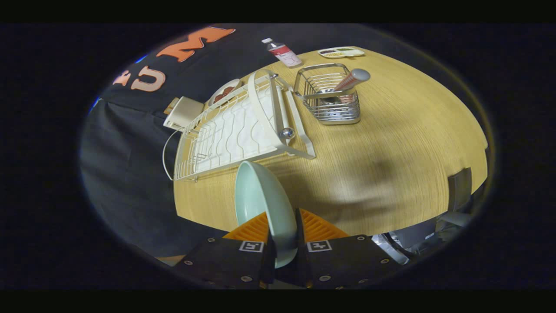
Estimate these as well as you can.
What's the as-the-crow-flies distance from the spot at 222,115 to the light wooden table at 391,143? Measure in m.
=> 0.444
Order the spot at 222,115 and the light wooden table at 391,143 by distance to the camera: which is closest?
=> light wooden table at 391,143
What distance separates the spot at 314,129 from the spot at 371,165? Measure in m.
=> 0.113
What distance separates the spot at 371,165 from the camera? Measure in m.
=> 0.169
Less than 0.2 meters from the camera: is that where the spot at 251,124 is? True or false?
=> false
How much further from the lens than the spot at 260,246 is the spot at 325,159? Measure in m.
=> 0.135
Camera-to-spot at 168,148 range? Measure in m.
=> 0.800
